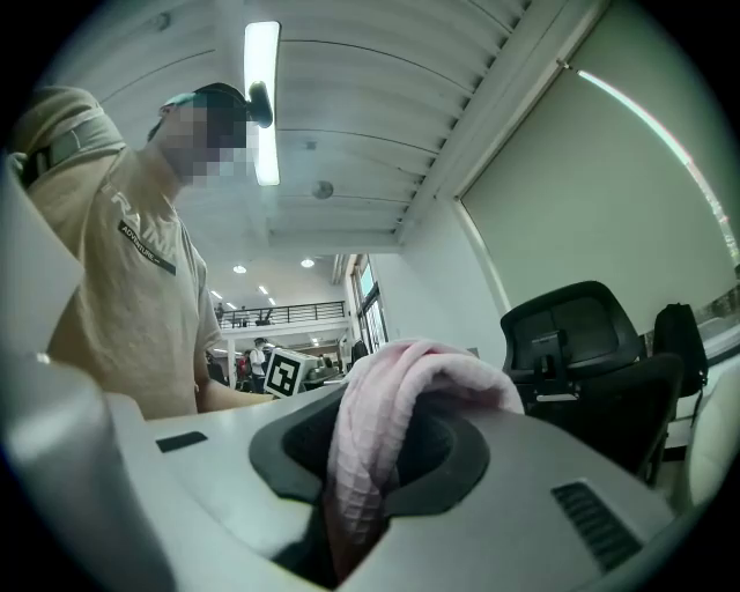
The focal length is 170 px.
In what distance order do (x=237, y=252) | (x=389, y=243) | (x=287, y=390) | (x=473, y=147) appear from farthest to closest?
(x=389, y=243) → (x=237, y=252) → (x=473, y=147) → (x=287, y=390)

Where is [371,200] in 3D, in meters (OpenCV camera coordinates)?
(0.001, -1.251, 2.089)

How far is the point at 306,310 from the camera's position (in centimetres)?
509.8

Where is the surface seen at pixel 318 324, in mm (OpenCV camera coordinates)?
(-1593, 818, 5074)

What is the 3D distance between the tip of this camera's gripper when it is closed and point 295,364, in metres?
0.165

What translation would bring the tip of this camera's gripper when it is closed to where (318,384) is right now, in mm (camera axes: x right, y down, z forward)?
(-67, 70, 118)

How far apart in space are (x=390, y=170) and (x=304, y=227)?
1.364 metres

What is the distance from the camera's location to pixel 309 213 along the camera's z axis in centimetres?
206.8

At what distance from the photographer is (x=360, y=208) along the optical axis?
2188mm

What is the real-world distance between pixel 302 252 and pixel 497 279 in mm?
2391

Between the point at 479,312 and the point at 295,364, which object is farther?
the point at 479,312

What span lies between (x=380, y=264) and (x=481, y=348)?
270.7cm

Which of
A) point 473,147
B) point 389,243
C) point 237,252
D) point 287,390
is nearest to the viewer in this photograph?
point 287,390

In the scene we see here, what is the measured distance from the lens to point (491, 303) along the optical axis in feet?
4.417

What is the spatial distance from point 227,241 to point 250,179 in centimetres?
126.7

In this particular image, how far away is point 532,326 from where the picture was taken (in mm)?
324

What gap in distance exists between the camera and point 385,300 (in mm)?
3698

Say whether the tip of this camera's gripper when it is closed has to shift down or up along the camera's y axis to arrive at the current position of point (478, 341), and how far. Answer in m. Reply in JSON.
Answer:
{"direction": "down", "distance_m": 0.380}

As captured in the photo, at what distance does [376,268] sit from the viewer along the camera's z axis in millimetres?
4013

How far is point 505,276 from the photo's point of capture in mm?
1382

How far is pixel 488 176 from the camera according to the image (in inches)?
52.85

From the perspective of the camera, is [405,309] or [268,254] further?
[405,309]

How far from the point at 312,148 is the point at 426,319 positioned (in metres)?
2.399

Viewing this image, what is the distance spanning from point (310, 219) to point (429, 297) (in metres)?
1.912

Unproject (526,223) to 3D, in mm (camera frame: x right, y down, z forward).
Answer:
(1298, -616, 1110)

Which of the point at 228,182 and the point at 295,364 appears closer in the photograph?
the point at 295,364

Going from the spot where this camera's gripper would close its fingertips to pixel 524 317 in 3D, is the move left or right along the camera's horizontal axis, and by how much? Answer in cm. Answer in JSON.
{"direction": "right", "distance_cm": 37.8}
